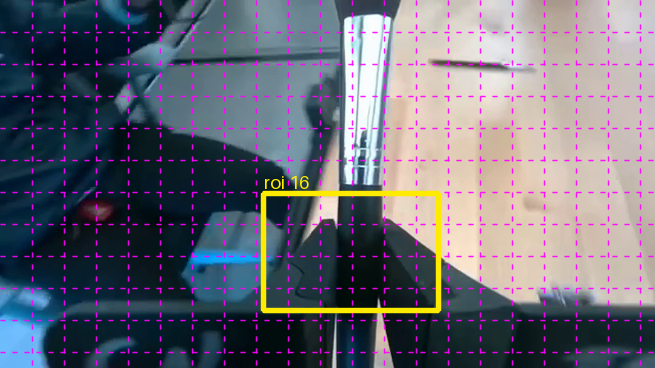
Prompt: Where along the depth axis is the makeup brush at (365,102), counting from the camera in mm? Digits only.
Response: 88

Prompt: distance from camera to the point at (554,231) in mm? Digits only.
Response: 332

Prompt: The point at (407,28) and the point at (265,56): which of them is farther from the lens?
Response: point at (265,56)

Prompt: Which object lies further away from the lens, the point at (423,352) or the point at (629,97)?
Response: point at (629,97)

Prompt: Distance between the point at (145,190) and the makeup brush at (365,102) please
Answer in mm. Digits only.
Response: 733

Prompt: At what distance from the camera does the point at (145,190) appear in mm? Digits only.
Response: 706

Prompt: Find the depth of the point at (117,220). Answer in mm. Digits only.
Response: 655

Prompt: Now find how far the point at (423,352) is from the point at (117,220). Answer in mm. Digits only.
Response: 732

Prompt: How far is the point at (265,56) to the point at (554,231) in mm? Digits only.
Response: 2255

